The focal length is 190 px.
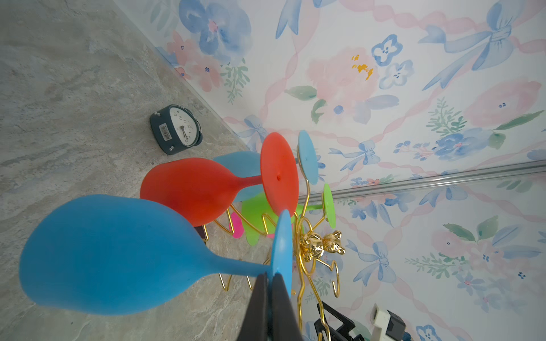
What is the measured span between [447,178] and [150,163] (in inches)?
40.01

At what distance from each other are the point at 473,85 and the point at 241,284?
0.78 m

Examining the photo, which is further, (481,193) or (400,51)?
(481,193)

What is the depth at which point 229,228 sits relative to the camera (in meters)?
0.55

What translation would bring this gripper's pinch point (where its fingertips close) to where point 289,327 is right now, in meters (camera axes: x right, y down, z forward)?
(0.007, -0.005, -0.032)

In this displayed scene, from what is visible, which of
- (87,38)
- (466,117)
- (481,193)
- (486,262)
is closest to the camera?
(87,38)

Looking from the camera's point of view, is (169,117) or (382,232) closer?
(169,117)

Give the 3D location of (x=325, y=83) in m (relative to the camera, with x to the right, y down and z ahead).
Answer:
(0.149, -0.226, 0.503)

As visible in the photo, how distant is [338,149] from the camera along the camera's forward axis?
2.347ft

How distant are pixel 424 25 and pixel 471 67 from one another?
173mm

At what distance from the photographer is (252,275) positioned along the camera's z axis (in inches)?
3.77

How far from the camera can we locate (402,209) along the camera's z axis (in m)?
0.81

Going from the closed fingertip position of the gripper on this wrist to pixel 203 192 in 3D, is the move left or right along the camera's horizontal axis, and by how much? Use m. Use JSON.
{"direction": "left", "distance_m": 0.065}

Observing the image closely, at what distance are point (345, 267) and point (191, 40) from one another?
2.975 feet

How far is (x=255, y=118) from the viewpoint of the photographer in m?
0.62

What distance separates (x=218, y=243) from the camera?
1.655 feet

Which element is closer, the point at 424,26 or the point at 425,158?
the point at 424,26

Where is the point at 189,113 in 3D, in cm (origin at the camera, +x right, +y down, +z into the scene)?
(-17.5, -12.7, 42.2)

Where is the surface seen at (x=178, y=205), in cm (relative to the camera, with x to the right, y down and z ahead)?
(-9.3, 2.9, 19.8)

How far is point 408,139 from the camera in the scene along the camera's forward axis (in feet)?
2.10

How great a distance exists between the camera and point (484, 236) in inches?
25.49

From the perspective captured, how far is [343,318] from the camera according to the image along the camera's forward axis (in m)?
0.41

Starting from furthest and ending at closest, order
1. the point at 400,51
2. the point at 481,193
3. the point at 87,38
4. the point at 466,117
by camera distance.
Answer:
the point at 481,193 → the point at 466,117 → the point at 400,51 → the point at 87,38

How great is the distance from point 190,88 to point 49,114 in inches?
11.68

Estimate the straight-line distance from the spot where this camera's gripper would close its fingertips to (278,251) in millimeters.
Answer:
16

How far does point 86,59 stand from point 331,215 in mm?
481

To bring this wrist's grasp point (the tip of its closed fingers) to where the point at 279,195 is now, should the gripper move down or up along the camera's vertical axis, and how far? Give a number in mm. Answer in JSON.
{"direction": "up", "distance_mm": 33}
